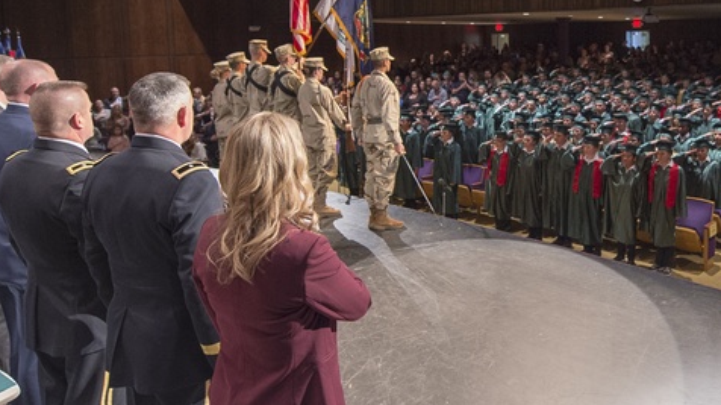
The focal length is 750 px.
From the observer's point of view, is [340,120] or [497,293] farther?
[340,120]

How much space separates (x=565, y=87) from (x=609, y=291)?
8496 mm

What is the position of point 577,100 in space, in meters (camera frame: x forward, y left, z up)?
(10.93, -3.28, 1.53)

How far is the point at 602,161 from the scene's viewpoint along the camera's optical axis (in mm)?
6532

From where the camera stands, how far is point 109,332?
2.29m

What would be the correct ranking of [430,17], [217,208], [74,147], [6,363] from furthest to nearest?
[430,17], [6,363], [74,147], [217,208]

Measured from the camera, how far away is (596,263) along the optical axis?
16.4 ft

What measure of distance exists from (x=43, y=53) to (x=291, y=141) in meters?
13.1

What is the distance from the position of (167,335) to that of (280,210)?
0.67 m

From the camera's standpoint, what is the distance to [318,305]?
1733mm

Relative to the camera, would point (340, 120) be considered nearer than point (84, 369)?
No

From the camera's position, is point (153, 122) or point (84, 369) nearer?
point (153, 122)

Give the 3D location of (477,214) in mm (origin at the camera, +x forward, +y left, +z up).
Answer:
(8823, -1409, -143)

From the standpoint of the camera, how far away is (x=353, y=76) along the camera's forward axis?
8.61 m

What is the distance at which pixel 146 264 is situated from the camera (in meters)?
2.19

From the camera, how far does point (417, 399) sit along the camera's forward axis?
3.40m

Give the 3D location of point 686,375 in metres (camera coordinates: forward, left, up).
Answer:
(3.36, -1.54, -0.82)

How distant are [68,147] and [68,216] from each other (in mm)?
261

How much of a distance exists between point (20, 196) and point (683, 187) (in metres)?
5.17

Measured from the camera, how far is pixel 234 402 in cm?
187

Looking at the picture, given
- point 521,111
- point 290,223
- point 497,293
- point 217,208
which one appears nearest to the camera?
point 290,223

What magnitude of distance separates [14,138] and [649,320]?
3115 mm

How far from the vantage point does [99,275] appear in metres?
2.47
